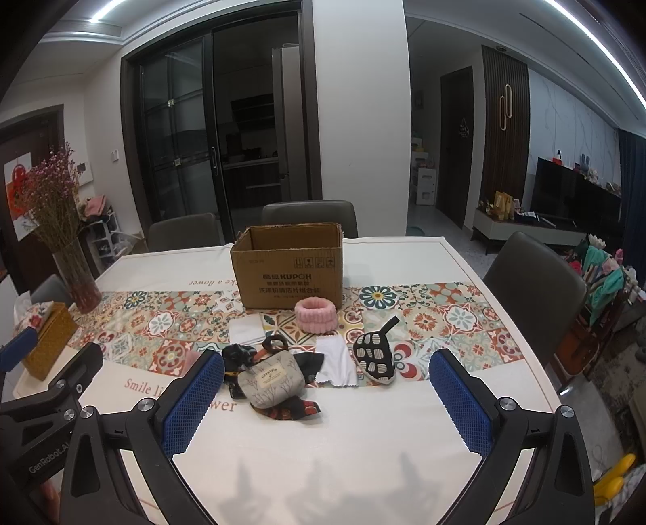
### which is tinier in reality, the cardboard box at x=283, y=265 or the grey pouch?
The grey pouch.

### If the robot picked up the cardboard box at x=283, y=265 and carried it over to the grey pouch, would it move up or down in the image?
Down.

